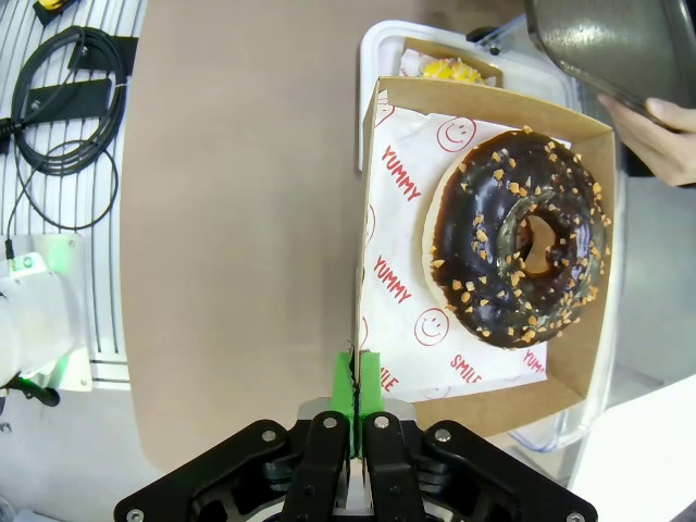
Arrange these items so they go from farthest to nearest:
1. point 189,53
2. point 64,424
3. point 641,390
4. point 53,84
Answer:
1. point 64,424
2. point 641,390
3. point 53,84
4. point 189,53

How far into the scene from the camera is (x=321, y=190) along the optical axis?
1.343 ft

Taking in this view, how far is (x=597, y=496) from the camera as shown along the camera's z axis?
61.1cm

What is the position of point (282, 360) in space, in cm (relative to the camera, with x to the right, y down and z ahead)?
(-7.2, 10.0, 42.0)

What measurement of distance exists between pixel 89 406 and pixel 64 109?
69.8cm

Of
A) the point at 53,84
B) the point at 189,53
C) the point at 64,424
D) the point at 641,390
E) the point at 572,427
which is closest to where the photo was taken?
the point at 572,427

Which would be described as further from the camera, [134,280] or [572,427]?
[134,280]

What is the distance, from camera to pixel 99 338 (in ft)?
1.644

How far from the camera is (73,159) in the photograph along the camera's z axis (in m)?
0.456

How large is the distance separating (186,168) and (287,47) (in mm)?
172

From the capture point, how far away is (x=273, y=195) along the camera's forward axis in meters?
0.399

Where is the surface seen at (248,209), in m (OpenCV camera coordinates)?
(-0.103, -0.062, 0.395)

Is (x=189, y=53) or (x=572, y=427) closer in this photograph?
(x=572, y=427)

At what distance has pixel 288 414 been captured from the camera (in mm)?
428

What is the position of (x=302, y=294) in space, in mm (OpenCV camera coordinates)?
(-48, 26, 417)

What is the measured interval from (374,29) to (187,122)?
225 mm

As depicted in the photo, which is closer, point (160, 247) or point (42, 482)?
point (160, 247)

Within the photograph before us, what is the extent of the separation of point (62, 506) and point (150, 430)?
0.893 m

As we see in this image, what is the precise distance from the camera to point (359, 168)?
0.414m

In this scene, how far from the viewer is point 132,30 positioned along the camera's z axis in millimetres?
454

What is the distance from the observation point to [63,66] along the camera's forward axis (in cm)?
43.3

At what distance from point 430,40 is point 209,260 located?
13.65 inches

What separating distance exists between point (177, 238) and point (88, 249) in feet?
0.731
